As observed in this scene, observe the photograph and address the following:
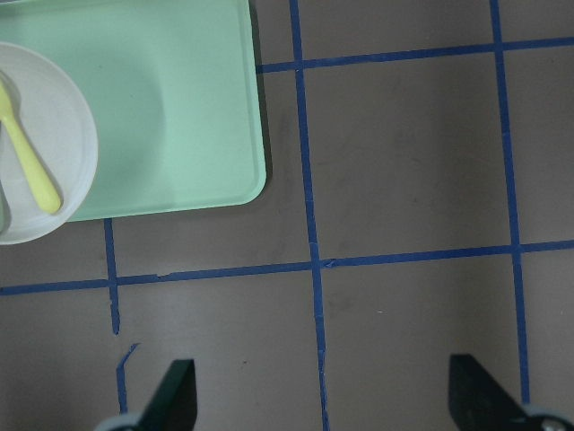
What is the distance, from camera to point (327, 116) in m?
0.490

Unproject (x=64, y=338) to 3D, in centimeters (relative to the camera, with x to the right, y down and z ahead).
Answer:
(-27.0, 14.6, 50.1)

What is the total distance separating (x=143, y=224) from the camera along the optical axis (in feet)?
1.631

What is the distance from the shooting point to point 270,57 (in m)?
0.489

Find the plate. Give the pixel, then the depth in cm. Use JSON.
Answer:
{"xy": [67, 136], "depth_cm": 48.2}

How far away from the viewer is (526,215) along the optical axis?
0.489 m

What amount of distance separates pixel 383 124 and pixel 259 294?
0.814 ft

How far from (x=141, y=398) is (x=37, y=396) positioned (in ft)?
0.419

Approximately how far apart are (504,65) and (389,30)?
0.140 metres

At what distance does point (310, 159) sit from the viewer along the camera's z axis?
49.1 cm

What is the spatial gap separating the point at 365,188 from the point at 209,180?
185 millimetres

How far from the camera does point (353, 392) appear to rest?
49.9 centimetres

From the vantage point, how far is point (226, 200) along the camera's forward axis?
493 mm

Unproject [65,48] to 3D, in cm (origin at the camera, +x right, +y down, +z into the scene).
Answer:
(-26.5, -20.1, 49.5)

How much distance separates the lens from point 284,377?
1.640ft
